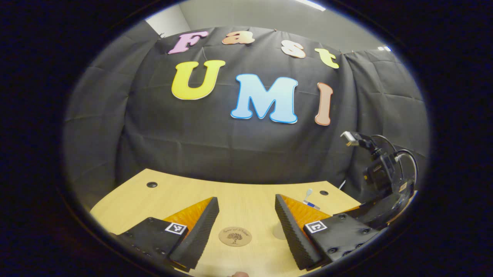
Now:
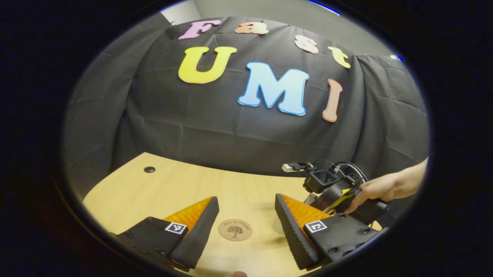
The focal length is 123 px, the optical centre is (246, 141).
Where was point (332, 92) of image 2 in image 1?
[323, 96]
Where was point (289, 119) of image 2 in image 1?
[281, 128]
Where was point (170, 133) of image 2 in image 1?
[169, 149]
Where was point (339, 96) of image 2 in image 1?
[330, 99]
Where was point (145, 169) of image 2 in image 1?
[147, 184]
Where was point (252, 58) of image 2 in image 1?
[241, 70]
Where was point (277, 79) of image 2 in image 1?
[267, 89]
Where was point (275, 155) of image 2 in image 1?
[271, 164]
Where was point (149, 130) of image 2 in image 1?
[149, 147]
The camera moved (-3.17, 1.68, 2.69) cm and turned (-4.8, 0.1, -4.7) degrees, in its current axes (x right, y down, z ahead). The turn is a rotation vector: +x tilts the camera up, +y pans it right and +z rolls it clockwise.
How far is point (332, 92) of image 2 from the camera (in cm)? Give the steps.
Same point in image 1: (323, 96)
Lens distortion: too large to triangulate
Estimated depth ≈ 70.9 cm
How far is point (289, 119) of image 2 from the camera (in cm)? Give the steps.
Same point in image 1: (281, 128)
Lens distortion: too large to triangulate
Estimated depth ≈ 74.9 cm
